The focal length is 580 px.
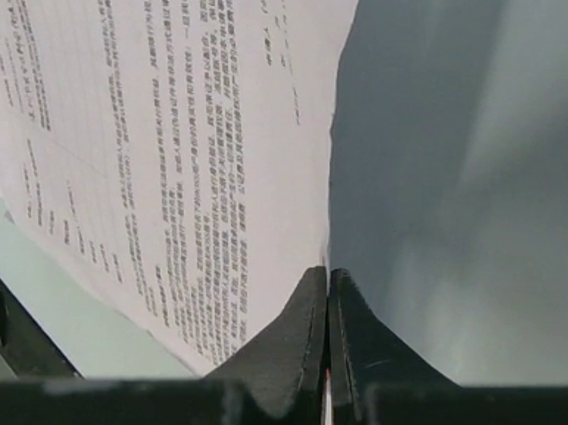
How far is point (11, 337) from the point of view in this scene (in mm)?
522

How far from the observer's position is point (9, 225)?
1.363 ft

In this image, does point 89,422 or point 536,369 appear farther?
point 536,369

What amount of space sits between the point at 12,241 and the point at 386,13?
369mm

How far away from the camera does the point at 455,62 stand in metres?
0.13

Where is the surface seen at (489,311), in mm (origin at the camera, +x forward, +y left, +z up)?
(146, -52, -24)

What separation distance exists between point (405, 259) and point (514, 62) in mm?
63

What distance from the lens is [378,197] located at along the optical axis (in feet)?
0.52

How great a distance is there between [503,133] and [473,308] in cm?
4.9

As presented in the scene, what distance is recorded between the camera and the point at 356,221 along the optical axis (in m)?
0.17

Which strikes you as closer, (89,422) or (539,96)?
(89,422)

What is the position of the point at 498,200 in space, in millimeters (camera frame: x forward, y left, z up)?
(131, -49, 3)

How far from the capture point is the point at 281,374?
0.274 ft

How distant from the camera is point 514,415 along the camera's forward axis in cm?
3.5

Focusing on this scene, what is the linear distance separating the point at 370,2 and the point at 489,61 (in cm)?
3.3

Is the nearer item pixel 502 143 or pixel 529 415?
pixel 529 415

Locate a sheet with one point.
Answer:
[178,106]

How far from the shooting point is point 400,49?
13.5 centimetres
